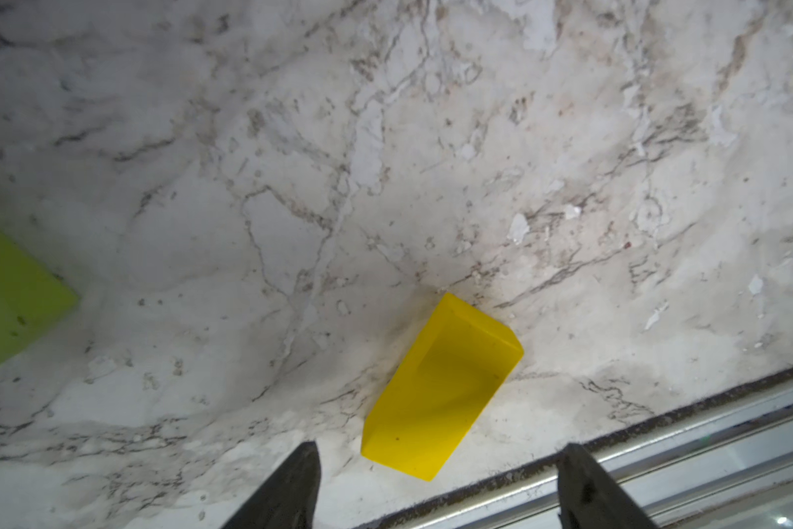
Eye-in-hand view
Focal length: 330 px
Estimate the vertical offset, in the tool frame, from the end-effector axis to the yellow block at (x=466, y=351). Give it in centimetres.

Up: 2.1 centimetres

